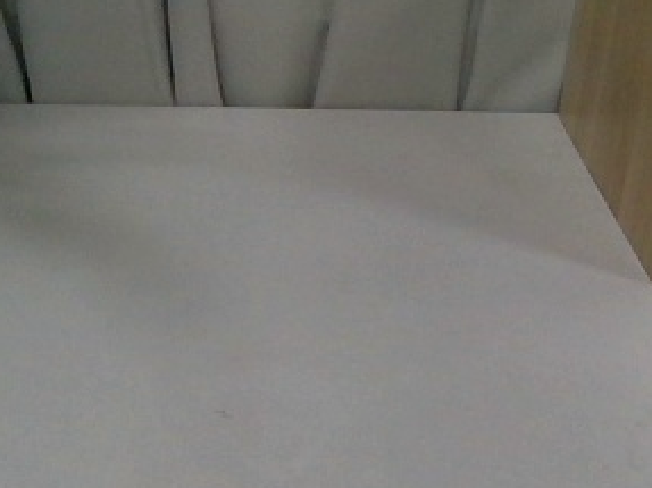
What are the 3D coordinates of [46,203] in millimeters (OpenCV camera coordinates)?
(-159, -22, 530)

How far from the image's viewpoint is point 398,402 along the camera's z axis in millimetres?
359

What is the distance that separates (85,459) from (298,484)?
0.079 meters

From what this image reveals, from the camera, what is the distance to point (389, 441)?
33.5 cm

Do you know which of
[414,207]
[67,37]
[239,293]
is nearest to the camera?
[239,293]

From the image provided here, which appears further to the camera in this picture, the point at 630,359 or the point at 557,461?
the point at 630,359

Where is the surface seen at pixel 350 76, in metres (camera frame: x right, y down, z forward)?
(0.018, -0.118, 0.669)

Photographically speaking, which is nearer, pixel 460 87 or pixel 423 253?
pixel 423 253

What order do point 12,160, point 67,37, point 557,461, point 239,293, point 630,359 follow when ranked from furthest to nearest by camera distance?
1. point 67,37
2. point 12,160
3. point 239,293
4. point 630,359
5. point 557,461

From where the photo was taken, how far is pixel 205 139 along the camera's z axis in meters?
0.636

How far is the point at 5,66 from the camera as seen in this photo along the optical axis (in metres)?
0.668

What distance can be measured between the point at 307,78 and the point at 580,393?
37.4cm

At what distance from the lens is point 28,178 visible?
0.563m

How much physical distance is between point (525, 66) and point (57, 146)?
0.329 m

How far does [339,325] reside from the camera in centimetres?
41.3

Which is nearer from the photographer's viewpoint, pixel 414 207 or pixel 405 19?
pixel 414 207

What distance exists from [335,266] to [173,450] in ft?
0.538

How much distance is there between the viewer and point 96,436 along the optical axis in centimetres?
33.6

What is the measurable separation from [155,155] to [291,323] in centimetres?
23.3

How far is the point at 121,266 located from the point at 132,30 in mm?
249

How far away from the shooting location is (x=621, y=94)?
0.520 meters

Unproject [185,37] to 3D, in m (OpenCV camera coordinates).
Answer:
(-0.097, -0.140, 0.653)

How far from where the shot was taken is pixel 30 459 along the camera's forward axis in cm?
32.3
